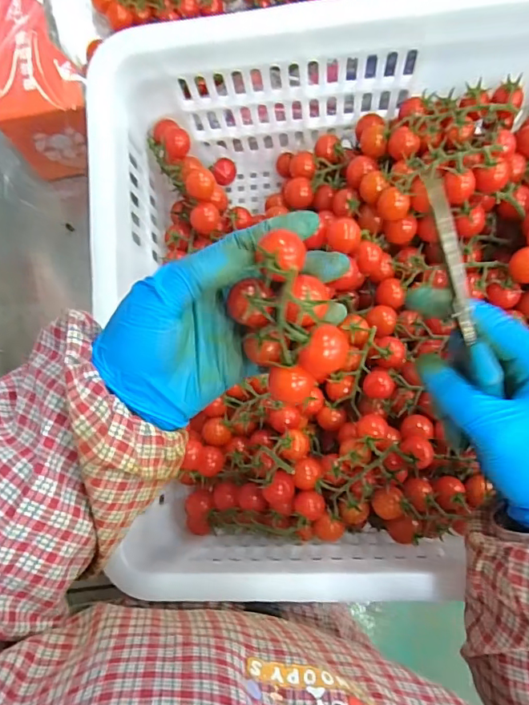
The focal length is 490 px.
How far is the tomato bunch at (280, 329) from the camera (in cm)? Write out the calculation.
Edge pixels: (276, 230), (300, 405)
Physical size ≈ 9.7 cm
Apparent size = sqrt((300 - 276)^2 + (405 - 230)^2) = 177 px
Distance from the camera = focal length * physical size / apparent size = 490 * 9.7 / 177 = 26.9 cm
